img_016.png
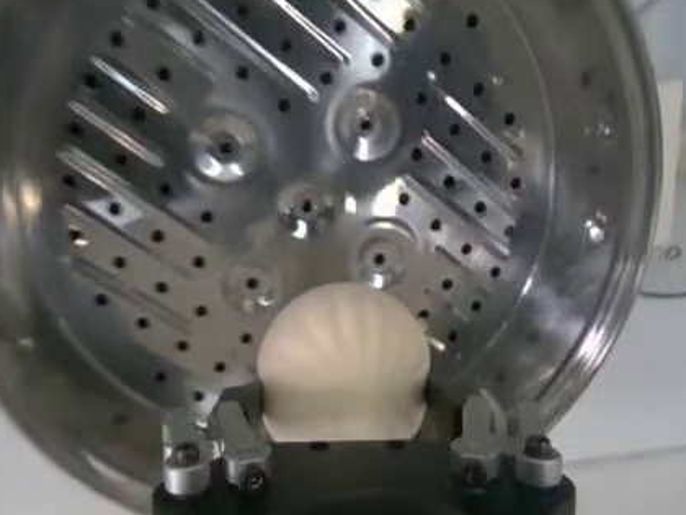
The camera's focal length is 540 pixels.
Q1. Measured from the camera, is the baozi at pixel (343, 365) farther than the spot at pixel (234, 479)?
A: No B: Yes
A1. B

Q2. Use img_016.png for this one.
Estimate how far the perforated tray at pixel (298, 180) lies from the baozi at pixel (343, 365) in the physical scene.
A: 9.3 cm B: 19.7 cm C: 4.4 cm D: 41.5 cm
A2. A

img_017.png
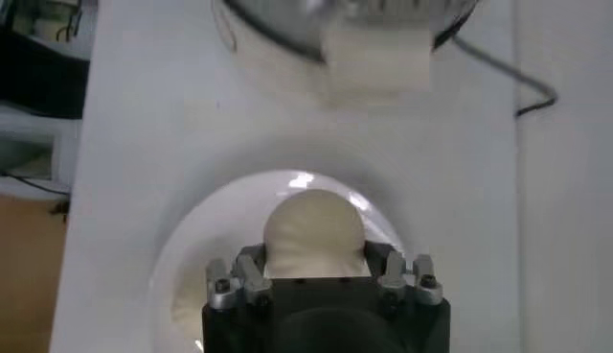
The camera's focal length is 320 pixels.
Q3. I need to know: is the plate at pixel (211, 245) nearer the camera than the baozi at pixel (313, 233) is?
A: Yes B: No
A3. B

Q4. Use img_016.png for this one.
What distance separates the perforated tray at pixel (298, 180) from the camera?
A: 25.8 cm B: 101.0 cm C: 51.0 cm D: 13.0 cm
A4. A

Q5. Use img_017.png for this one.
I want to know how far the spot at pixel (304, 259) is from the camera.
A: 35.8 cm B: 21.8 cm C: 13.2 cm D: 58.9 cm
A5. B

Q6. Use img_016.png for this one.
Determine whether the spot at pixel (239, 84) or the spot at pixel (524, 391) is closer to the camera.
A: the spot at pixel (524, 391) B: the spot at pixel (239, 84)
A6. B

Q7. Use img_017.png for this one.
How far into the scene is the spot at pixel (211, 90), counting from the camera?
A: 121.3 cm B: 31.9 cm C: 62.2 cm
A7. B

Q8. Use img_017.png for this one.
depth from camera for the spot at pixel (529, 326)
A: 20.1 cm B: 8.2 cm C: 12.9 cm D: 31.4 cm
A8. D

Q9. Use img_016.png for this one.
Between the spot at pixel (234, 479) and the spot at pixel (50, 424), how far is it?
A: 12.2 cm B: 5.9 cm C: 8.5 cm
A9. A

